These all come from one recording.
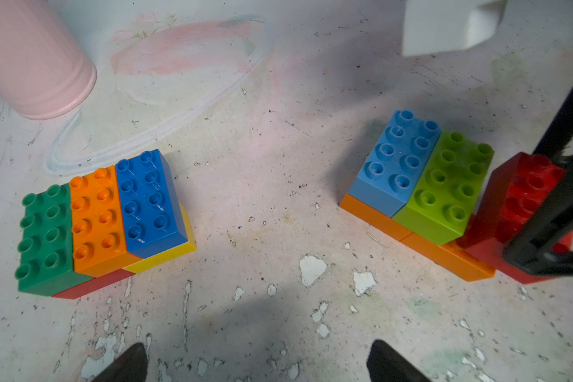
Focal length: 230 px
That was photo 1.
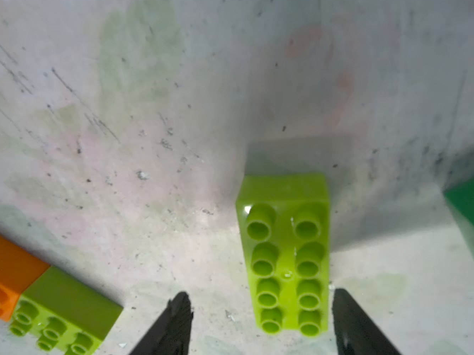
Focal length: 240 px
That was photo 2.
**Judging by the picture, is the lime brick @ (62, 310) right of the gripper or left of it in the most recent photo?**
left

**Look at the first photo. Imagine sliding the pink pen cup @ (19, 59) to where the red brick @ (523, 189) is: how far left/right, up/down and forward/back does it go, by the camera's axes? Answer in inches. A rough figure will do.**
14 in right / 4 in down / 3 in back

